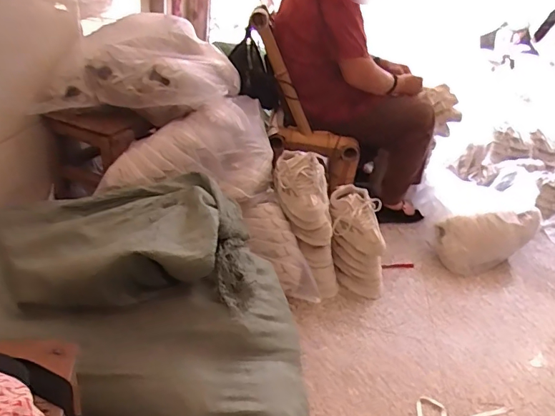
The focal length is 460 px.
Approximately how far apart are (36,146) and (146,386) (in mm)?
698

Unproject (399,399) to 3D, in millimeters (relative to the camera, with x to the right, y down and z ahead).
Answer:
(289, 455, 1114)

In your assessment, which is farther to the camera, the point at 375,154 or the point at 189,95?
the point at 375,154

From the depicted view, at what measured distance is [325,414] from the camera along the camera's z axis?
1043 millimetres

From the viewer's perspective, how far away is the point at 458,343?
4.238 feet

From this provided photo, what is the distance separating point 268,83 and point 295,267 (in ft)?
1.970

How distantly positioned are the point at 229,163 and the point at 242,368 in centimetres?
55.2

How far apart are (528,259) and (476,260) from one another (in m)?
0.255

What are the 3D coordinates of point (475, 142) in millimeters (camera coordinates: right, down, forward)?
(855, -283, 2044)

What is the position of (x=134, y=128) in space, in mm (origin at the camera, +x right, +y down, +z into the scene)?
(-357, -200, 1129)

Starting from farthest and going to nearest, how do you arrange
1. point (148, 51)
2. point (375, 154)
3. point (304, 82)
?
1. point (375, 154)
2. point (304, 82)
3. point (148, 51)

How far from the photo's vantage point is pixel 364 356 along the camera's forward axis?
3.964 feet

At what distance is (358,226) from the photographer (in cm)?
135.4

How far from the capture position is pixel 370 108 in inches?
62.33

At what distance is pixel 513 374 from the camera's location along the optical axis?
1.233 m

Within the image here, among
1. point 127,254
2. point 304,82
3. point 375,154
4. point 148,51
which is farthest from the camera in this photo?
point 375,154

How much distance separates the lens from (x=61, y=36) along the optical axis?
1035mm

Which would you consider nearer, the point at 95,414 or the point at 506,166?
the point at 95,414

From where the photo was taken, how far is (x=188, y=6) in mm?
1629

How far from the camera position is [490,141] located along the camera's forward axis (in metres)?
2.082

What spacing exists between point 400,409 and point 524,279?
79.8 cm

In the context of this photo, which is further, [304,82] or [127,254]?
[304,82]

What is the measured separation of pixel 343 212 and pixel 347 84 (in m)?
0.458
